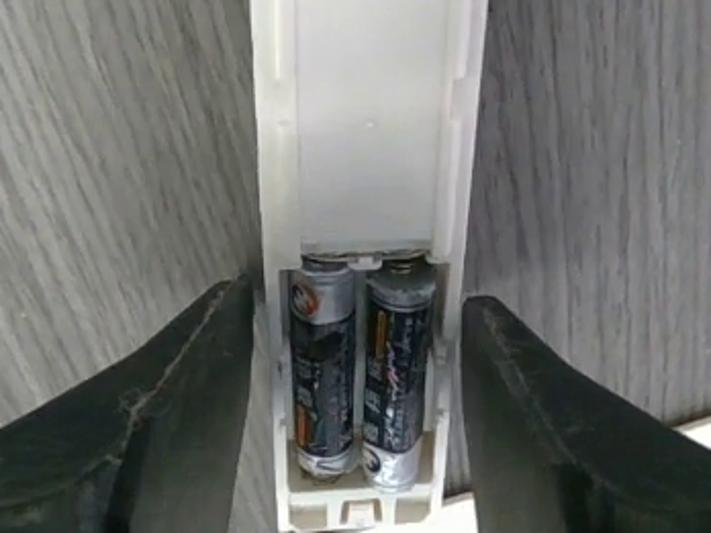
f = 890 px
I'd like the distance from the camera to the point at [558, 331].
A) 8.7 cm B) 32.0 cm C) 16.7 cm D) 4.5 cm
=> C
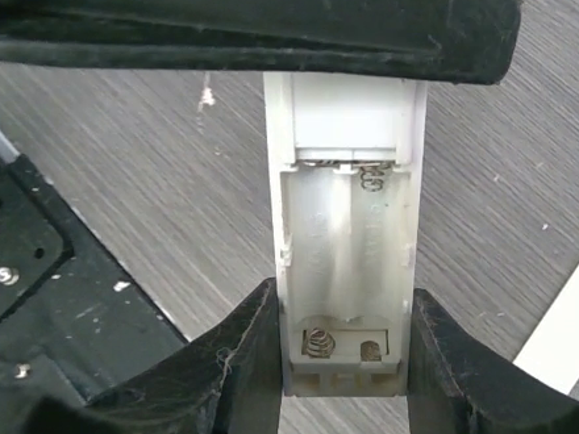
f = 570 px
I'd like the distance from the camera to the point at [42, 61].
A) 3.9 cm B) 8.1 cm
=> B
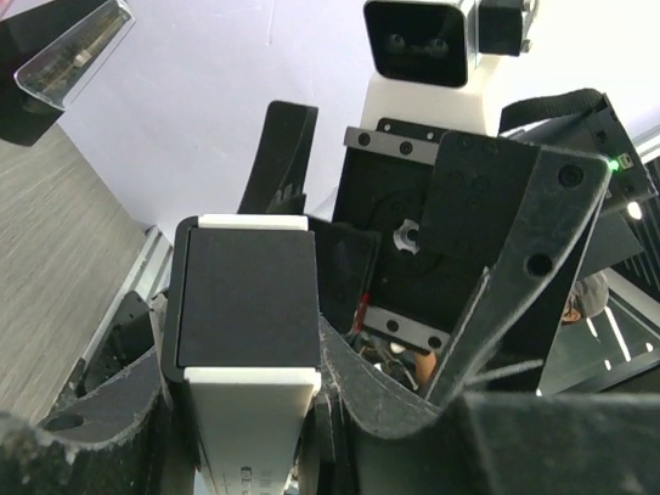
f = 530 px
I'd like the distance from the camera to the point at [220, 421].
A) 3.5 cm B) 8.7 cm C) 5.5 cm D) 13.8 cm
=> B
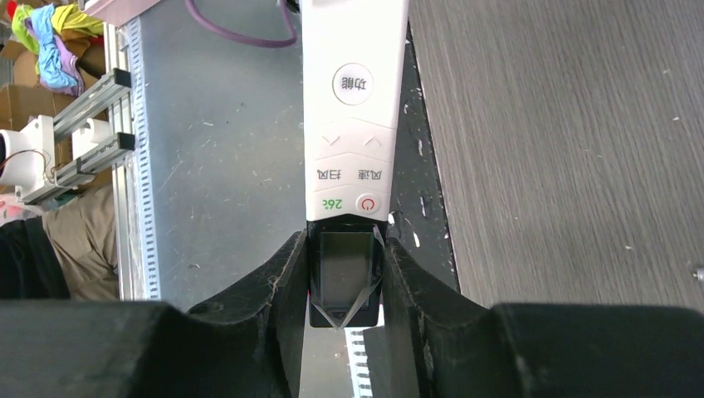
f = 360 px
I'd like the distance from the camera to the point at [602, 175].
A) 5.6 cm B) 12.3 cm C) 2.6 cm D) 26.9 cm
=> D
